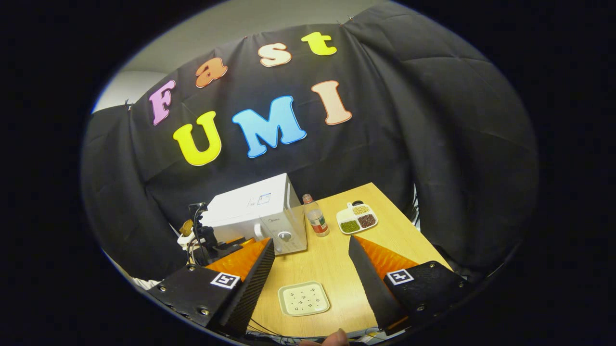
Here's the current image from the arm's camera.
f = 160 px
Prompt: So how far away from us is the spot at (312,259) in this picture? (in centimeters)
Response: 48.0

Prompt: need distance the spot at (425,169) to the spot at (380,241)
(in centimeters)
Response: 53.1

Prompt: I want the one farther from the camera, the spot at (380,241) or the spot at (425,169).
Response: spot at (425,169)

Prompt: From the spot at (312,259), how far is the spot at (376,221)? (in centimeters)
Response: 29.4

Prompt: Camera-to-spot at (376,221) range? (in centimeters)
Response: 54.2

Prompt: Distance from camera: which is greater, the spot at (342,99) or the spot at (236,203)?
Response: spot at (342,99)

